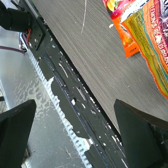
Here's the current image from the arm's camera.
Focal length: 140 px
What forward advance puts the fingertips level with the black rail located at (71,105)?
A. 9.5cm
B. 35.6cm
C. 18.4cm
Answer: A
